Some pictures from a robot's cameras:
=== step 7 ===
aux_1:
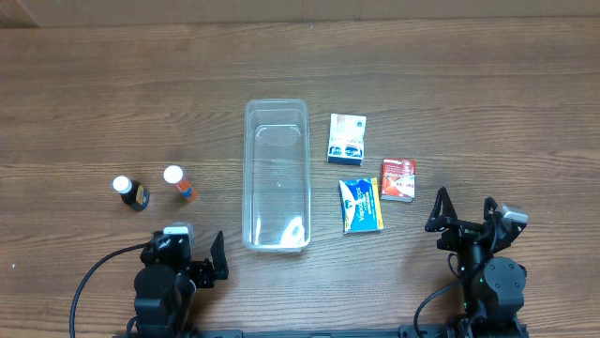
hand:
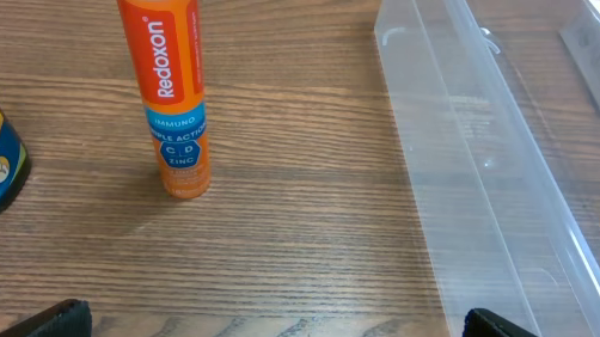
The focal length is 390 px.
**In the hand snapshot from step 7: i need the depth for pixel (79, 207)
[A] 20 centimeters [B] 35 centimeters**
A

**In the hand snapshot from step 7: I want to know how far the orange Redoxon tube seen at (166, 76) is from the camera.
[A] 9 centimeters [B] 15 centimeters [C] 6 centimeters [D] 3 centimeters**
B

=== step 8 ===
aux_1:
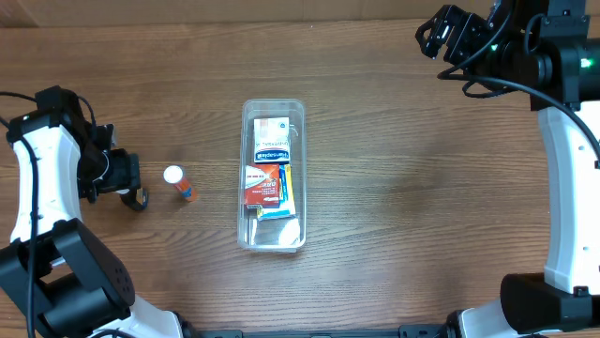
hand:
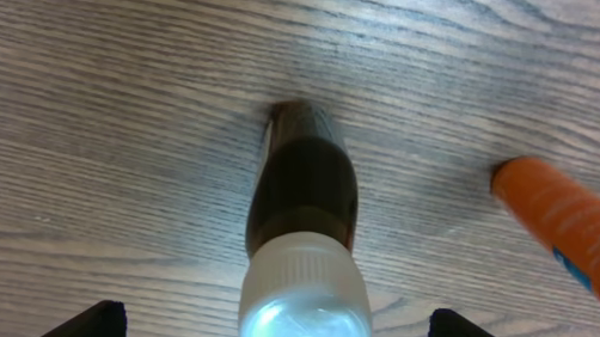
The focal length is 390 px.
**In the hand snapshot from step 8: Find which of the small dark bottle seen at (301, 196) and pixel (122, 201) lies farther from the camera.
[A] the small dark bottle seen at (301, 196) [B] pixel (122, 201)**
B

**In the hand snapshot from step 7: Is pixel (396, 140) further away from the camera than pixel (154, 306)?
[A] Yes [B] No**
A

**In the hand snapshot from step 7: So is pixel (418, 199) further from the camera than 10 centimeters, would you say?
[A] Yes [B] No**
A

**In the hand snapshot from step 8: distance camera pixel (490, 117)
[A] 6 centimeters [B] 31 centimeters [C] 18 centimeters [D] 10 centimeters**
C

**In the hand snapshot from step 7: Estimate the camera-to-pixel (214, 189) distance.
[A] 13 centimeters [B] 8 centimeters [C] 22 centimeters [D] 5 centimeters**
C

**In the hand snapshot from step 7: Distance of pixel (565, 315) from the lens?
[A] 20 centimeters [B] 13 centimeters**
B

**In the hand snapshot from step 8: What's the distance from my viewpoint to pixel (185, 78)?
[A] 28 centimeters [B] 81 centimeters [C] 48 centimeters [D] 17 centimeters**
D

